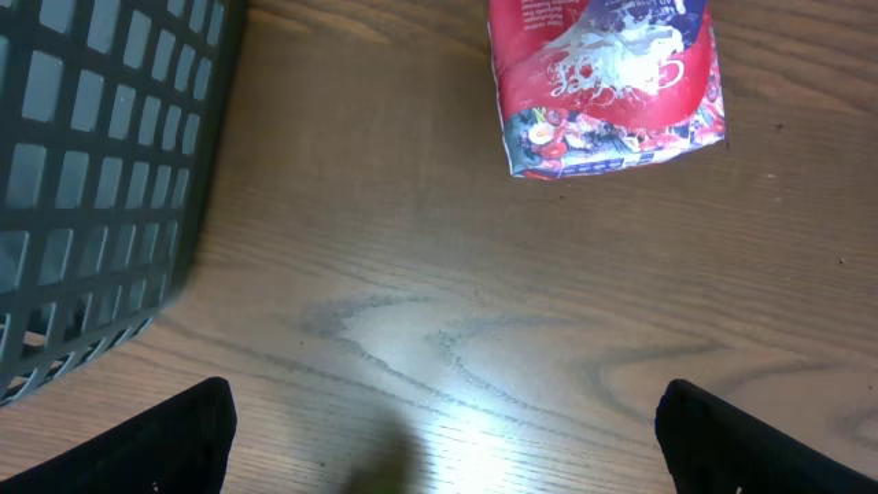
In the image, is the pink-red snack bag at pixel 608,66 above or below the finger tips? above
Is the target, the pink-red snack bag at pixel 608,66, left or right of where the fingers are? right
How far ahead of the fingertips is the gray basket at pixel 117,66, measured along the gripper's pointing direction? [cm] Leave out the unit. 15.6
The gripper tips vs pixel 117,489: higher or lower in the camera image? higher
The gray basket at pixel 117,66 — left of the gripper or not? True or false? true
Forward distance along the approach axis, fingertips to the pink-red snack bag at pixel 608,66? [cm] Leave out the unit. 21.2
